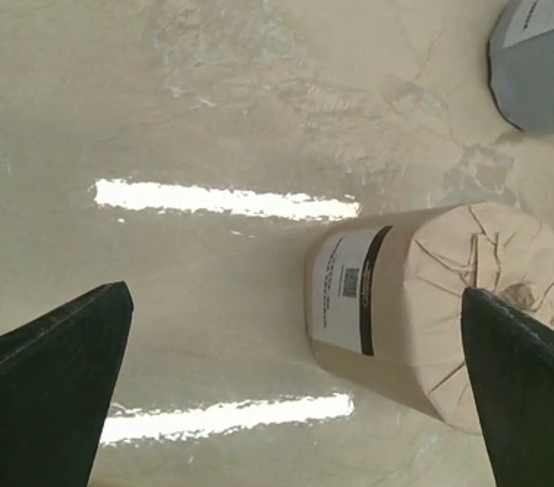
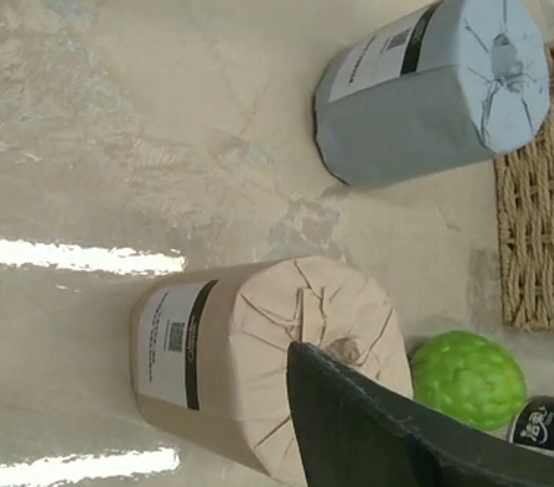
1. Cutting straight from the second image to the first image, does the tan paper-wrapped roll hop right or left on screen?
right
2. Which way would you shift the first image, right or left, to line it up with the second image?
left
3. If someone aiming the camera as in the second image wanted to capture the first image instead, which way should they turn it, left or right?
left
